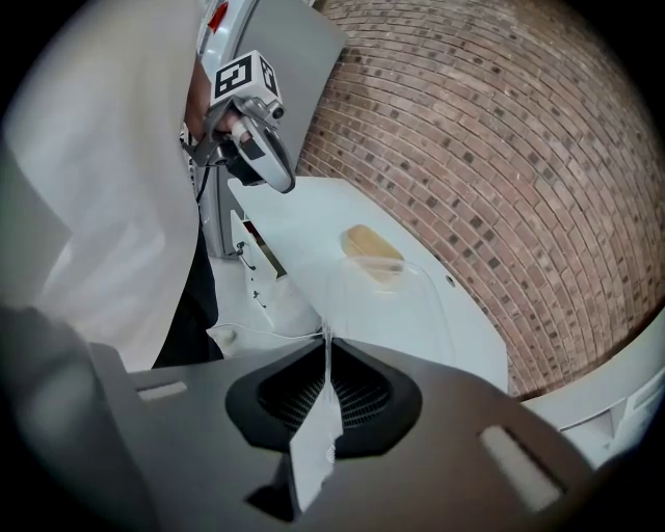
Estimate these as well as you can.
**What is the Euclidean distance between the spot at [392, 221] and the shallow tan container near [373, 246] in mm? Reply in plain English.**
Close to 318 mm.

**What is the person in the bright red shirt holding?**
The shirt is white; they're holding a hand-held device with a black-and-white marker cube.

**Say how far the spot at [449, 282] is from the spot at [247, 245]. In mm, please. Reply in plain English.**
Approximately 788 mm.

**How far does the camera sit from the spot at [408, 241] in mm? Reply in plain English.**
615 mm, roughly.

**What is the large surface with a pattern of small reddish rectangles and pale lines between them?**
It is a brick wall.

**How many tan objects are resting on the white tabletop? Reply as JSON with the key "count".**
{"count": 1}

